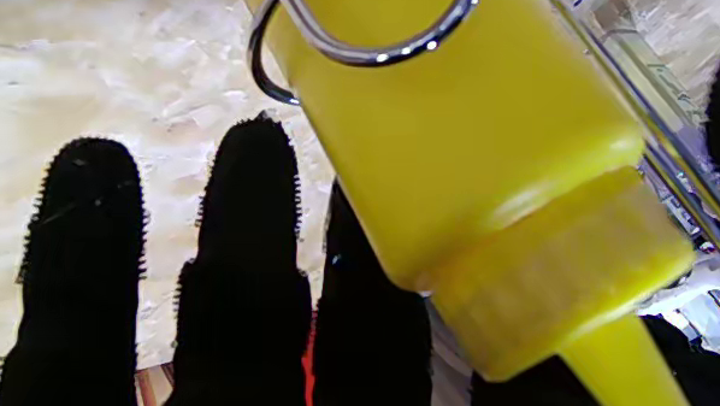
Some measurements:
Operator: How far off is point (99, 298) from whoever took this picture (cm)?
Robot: 10 cm from the camera.
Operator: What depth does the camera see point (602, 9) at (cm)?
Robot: About 35 cm.
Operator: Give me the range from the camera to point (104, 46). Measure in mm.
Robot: Close to 198 mm.
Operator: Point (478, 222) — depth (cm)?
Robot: Looks like 8 cm.
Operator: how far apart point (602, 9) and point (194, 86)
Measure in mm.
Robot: Estimated: 236 mm.
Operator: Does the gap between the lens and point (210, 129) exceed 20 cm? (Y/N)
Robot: Y
